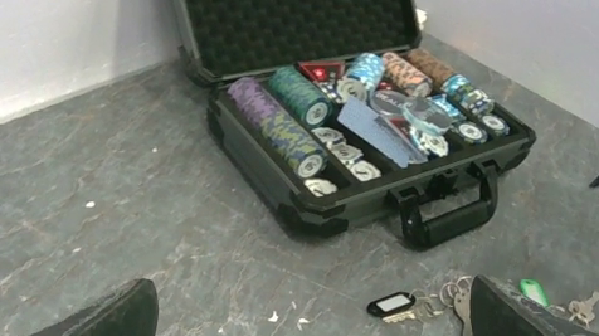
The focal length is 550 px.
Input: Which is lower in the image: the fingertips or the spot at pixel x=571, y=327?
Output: The spot at pixel x=571, y=327 is lower in the image.
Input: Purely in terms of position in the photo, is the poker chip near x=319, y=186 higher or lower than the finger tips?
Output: The poker chip near x=319, y=186 is higher in the photo.
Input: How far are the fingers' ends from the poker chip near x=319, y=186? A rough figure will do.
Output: Close to 38 cm.
